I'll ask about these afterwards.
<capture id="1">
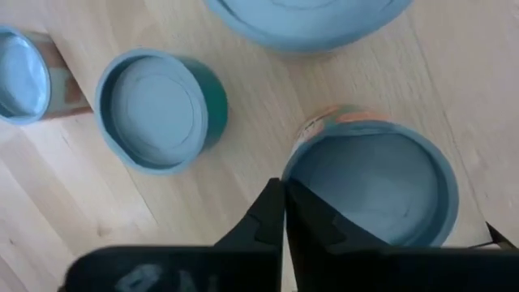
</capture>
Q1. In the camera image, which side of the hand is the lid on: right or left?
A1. left

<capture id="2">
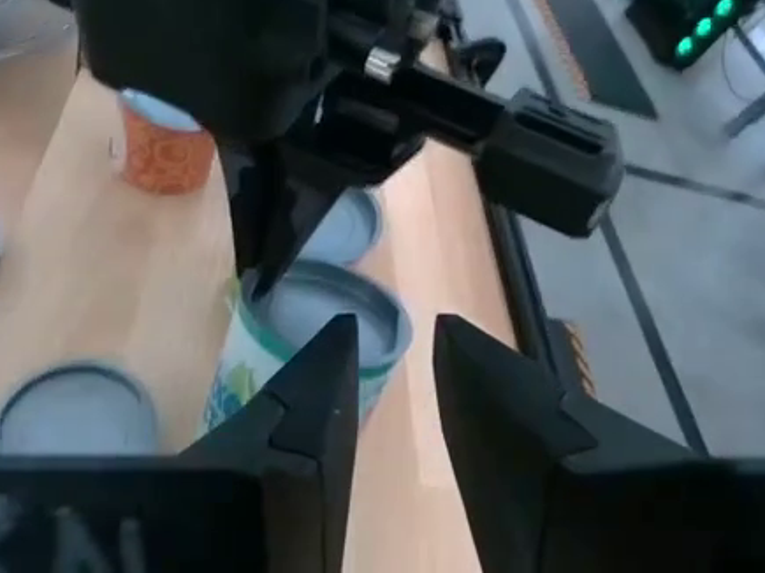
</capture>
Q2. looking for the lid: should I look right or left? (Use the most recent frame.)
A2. left

